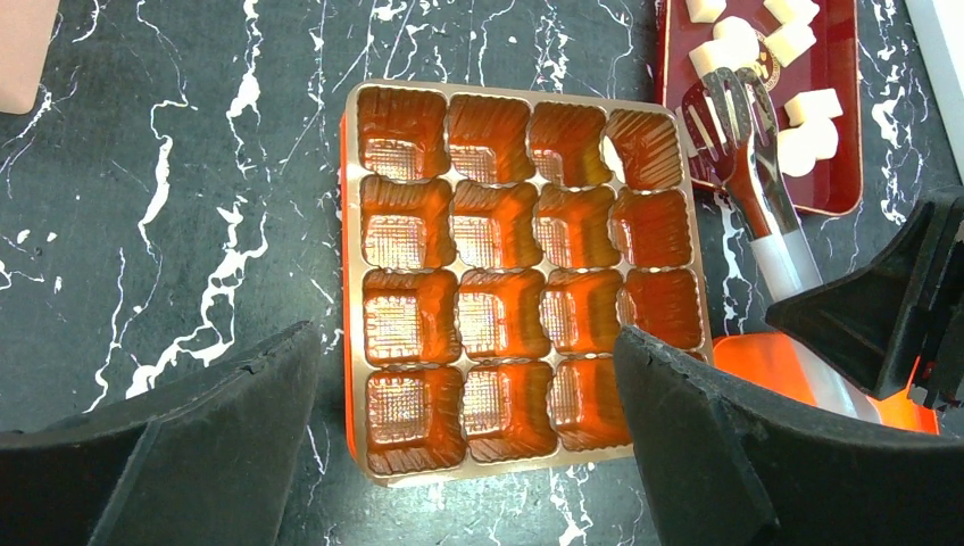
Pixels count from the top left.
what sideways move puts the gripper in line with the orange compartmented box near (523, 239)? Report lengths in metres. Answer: 0.029 to the right
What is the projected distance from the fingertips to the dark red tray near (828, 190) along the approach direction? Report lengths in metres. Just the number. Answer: 0.202
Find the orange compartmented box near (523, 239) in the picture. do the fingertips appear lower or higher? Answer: lower
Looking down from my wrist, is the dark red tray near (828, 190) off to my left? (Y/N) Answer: N
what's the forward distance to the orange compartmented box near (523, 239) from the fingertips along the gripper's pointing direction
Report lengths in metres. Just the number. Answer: 0.102
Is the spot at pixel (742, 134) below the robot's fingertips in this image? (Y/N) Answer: N
